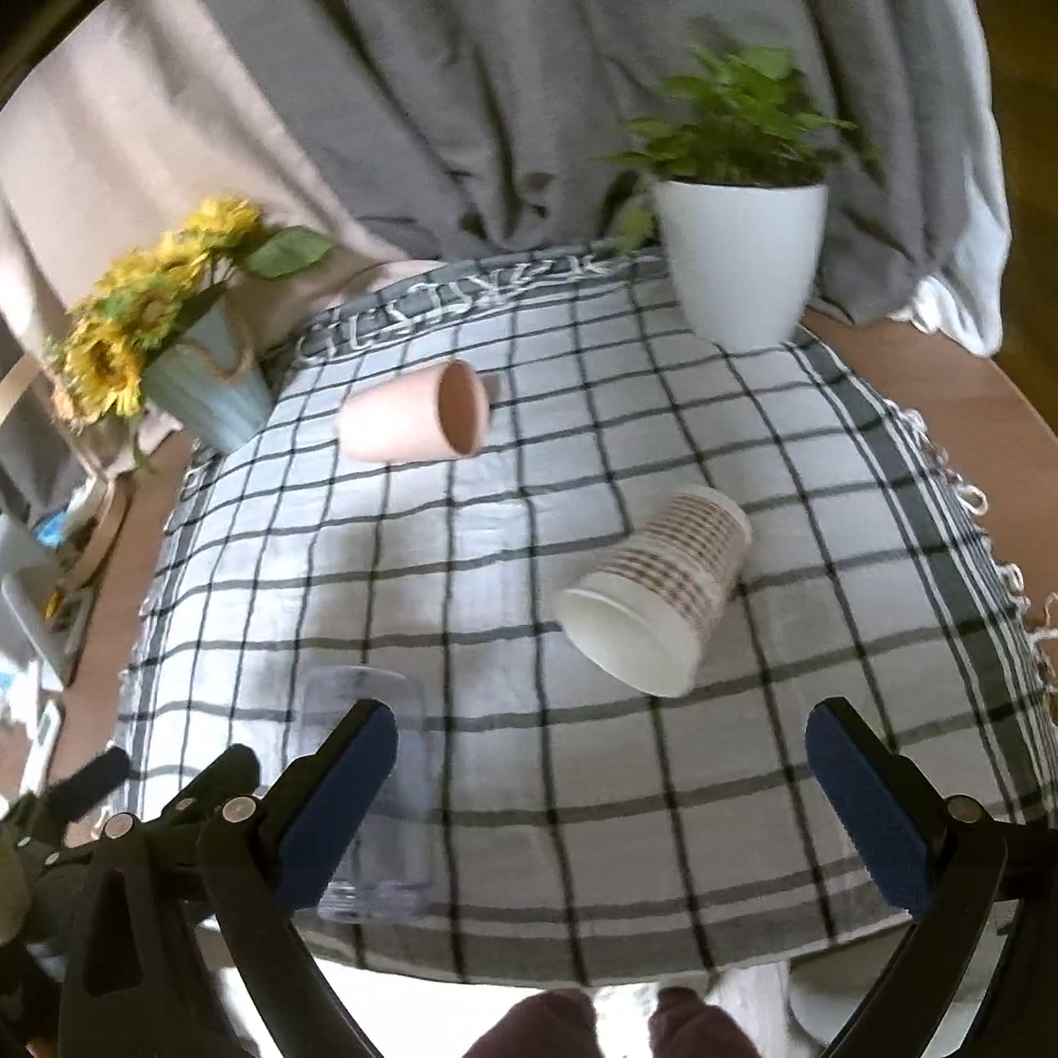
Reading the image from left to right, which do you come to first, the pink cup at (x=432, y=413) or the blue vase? the blue vase
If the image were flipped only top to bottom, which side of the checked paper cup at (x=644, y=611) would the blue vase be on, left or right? left
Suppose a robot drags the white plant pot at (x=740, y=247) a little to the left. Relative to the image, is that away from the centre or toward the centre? toward the centre
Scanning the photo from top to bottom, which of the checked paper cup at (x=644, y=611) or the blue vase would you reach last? the checked paper cup
